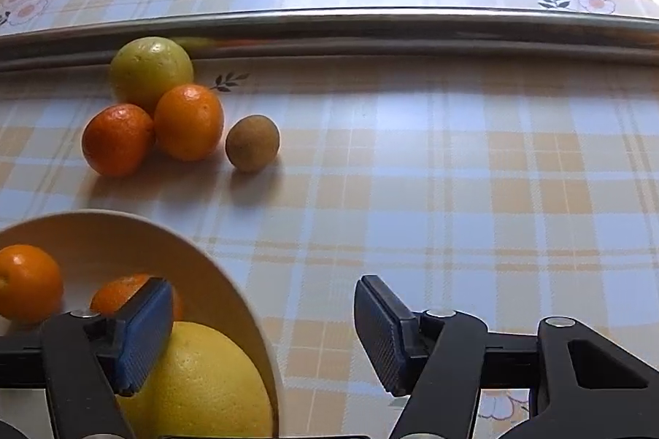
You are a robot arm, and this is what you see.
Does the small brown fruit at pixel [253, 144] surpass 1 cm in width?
Yes

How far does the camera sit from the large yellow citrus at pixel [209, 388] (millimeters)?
150 mm

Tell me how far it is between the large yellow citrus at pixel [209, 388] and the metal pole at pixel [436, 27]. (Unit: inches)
8.4 in

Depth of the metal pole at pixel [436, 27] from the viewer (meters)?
0.275 m

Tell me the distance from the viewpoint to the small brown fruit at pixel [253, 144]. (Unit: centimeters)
25.3 cm

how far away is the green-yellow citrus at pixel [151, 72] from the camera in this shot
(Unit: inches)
11.0 in

